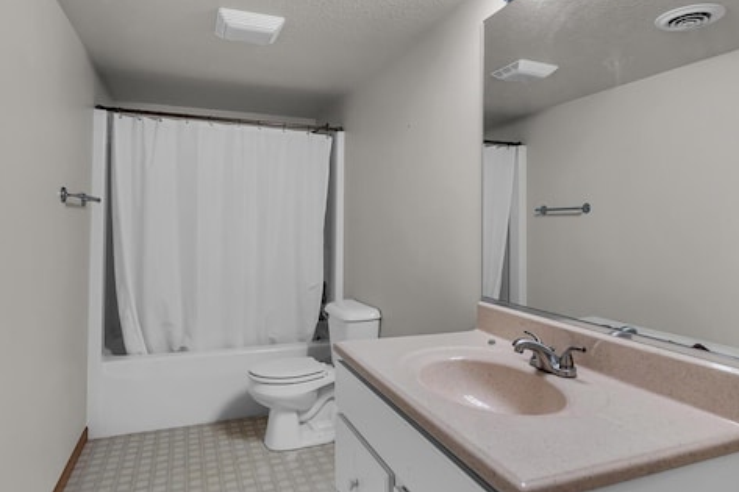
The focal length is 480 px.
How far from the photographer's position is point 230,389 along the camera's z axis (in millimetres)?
3121

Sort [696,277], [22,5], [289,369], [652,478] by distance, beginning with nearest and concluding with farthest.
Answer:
[652,478] → [696,277] → [22,5] → [289,369]

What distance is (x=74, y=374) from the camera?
252cm

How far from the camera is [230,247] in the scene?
329cm

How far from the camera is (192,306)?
320cm

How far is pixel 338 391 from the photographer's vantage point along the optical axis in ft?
5.29

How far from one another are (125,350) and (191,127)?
1.50 m

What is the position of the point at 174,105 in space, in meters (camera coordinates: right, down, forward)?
(-1.50, -1.09, 3.79)

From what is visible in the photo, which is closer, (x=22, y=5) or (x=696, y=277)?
(x=696, y=277)

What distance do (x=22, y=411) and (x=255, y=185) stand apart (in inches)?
76.0

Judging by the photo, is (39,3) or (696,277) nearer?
(696,277)

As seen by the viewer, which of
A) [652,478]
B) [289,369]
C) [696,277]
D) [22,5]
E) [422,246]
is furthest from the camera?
[289,369]

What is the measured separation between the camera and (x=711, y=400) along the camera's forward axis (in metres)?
0.97

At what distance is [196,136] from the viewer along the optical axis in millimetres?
3204

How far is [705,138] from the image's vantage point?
1.03 meters

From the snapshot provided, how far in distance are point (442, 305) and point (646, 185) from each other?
3.57 feet

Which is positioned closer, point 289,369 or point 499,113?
point 499,113

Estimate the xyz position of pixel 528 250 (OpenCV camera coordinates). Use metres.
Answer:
(0.55, 0.02, 1.64)

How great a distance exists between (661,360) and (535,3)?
1186mm

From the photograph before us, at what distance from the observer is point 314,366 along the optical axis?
2829 millimetres

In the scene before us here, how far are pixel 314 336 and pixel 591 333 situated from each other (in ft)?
8.62

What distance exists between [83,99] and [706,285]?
291cm

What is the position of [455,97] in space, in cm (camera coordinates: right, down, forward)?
(37, -63, 201)
